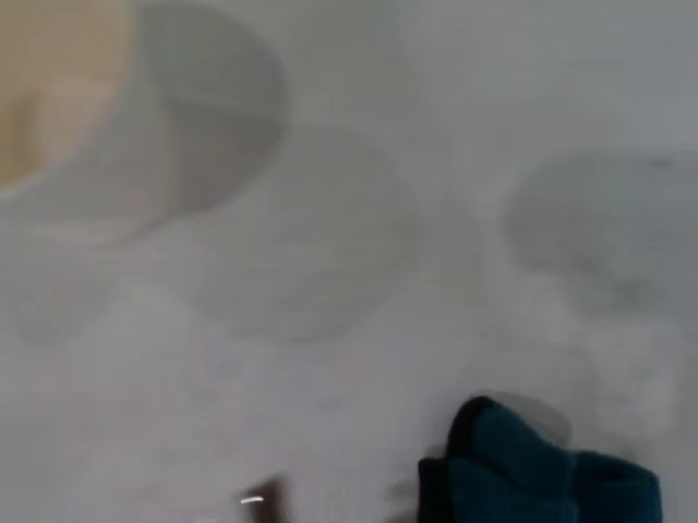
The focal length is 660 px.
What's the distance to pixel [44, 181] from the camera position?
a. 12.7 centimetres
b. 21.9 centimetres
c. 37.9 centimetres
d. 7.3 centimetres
b
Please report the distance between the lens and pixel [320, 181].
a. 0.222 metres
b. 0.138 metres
a
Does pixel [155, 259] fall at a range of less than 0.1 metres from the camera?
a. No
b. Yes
a
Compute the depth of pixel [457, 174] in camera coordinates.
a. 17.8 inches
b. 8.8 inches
b
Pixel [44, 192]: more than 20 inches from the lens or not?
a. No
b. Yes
a
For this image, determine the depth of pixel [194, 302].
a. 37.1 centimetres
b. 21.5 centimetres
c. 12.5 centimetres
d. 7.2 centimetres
b
